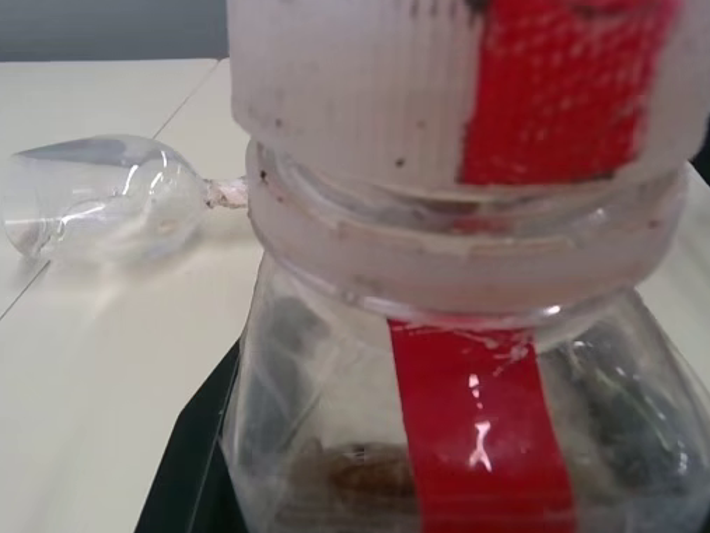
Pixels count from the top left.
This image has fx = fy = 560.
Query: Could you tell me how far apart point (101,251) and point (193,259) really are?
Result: ~4.9 cm.
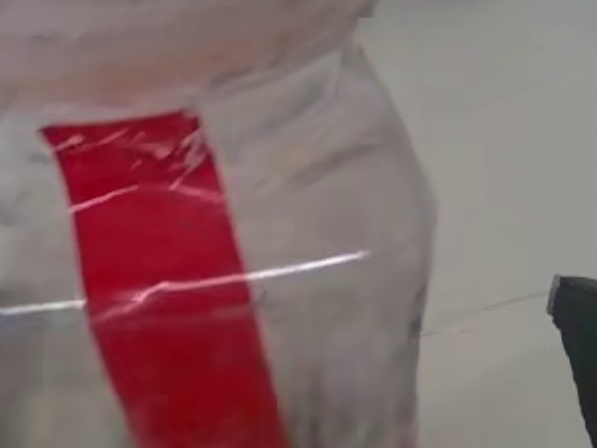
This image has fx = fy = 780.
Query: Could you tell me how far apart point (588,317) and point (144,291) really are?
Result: ~5.9 cm.
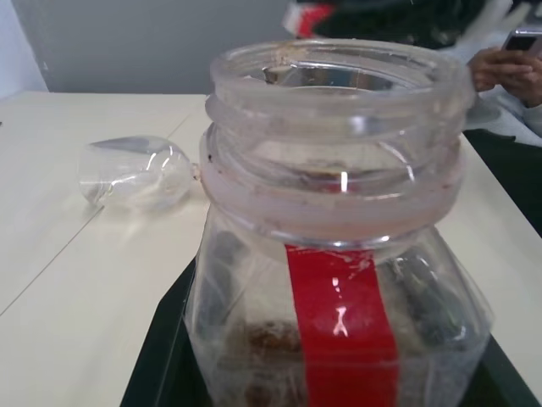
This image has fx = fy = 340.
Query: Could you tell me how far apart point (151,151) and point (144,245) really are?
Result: ~8.4 cm.
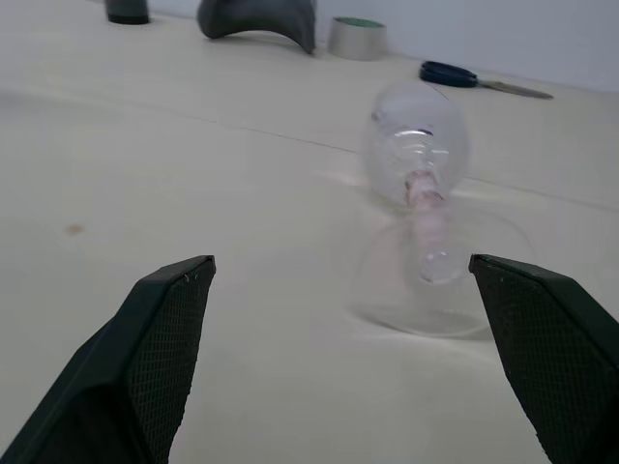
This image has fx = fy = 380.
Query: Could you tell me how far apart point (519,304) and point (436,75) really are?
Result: ~53.4 cm.
